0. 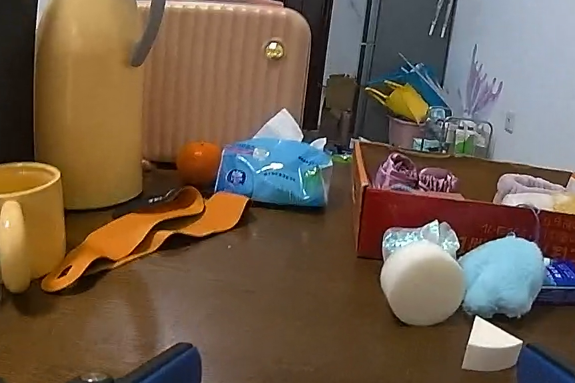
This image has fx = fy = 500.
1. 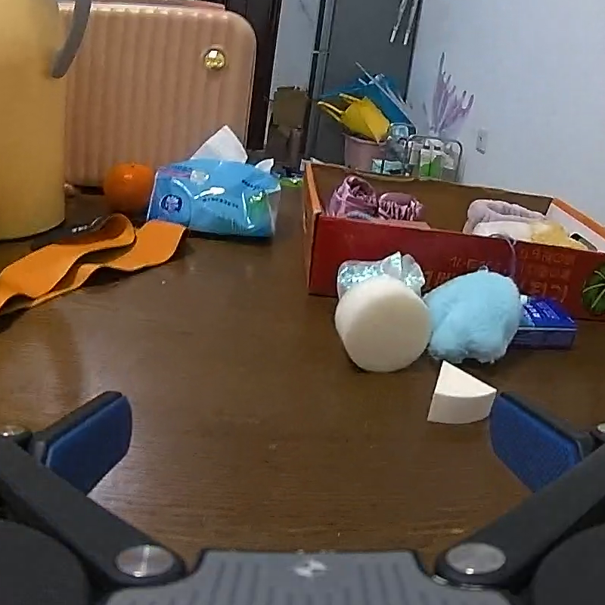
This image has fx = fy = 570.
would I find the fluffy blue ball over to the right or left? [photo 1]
right

